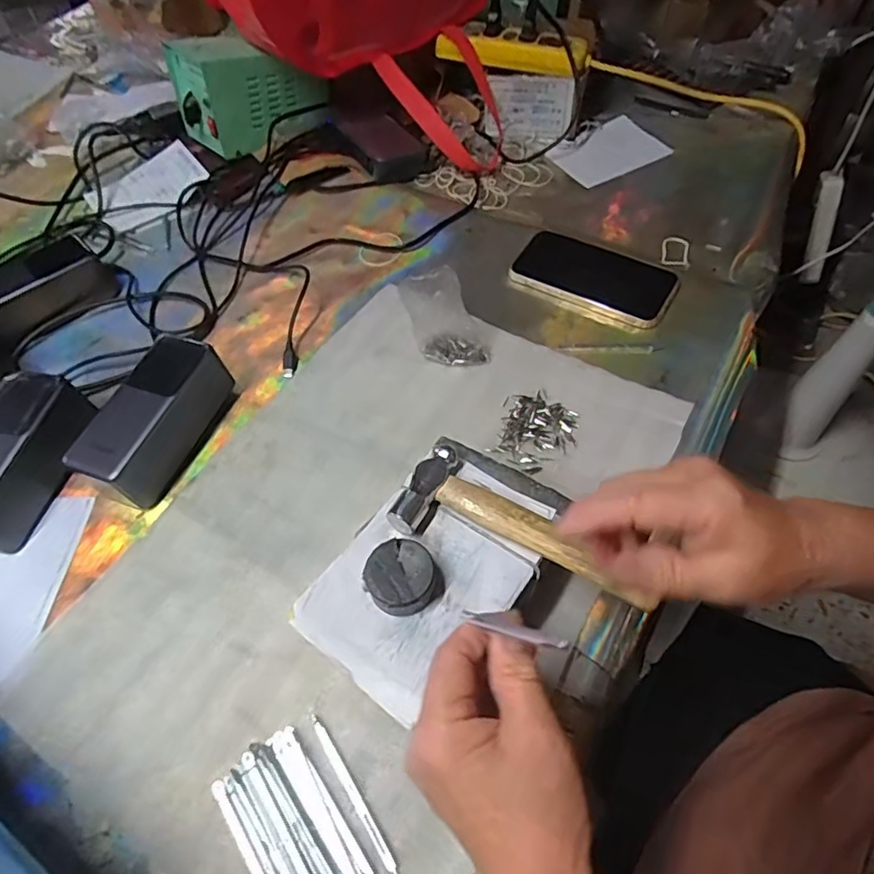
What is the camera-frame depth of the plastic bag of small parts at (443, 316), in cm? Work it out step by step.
Edge pixels: (432, 271), (469, 367)
True size across the line of sight ≈ 8.7 cm
Size in pixels = √((469 − 432)² + (367 − 271)²) = 103 px
Focal length ≈ 570 px
Depth = focal length × true size / size in pixels = 570 × 8.7 / 103 = 48.1 cm
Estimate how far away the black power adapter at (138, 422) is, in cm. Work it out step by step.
Edge pixels: (210, 346), (103, 484)
True size across the line of sight ≈ 13.9 cm
Size in pixels = √((210 − 103)² + (484 − 346)²) = 175 px
Depth = focal length × true size / size in pixels = 570 × 13.9 / 175 = 45.3 cm
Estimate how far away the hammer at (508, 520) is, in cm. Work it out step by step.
Edge pixels: (423, 458), (650, 610)
True size across the line of sight ≈ 16.0 cm
Size in pixels = √((650 − 423)² + (610 − 458)²) = 273 px
Depth = focal length × true size / size in pixels = 570 × 16.0 / 273 = 33.4 cm
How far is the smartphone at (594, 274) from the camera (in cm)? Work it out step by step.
Edge pixels: (517, 257), (668, 306)
True size across the line of sight ≈ 15.4 cm
Size in pixels = √((668 − 517)² + (306 − 257)²) = 159 px
Depth = focal length × true size / size in pixels = 570 × 15.4 / 159 = 55.2 cm
